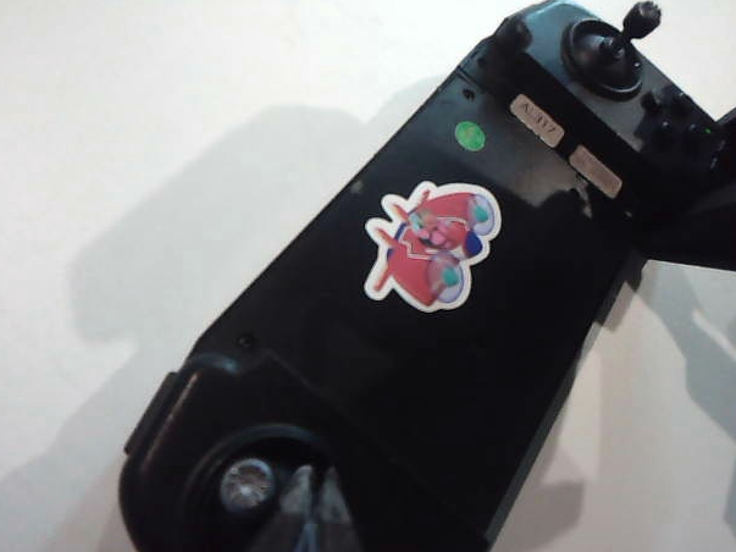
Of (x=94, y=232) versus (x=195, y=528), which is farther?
(x=94, y=232)

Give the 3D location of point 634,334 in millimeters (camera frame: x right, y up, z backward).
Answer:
(98, -21, -205)

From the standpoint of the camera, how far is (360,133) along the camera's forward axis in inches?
7.32

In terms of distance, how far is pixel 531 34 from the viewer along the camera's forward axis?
0.571 feet

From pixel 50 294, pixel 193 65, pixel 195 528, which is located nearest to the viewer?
pixel 195 528

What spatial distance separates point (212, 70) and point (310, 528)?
139mm

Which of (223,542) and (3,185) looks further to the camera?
(3,185)

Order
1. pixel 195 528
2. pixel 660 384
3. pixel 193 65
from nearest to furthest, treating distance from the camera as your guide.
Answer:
pixel 195 528 < pixel 193 65 < pixel 660 384

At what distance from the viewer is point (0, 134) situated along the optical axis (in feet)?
0.471

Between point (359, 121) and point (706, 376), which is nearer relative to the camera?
point (359, 121)

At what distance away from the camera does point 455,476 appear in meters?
0.127

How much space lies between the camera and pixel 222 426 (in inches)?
4.17

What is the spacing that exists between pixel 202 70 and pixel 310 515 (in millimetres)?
136

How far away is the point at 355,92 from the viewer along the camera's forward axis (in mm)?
190

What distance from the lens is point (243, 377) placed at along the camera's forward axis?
0.111 meters

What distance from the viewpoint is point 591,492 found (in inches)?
6.98

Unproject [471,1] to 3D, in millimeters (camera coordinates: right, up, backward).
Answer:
(42, 111, -224)

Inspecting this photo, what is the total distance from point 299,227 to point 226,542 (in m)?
0.093

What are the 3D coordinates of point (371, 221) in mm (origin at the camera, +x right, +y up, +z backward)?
(1, 14, -144)

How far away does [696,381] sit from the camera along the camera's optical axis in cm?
21.0

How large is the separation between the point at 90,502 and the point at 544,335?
11.9 cm

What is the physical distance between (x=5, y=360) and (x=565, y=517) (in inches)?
6.32

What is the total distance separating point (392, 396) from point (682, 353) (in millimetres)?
141
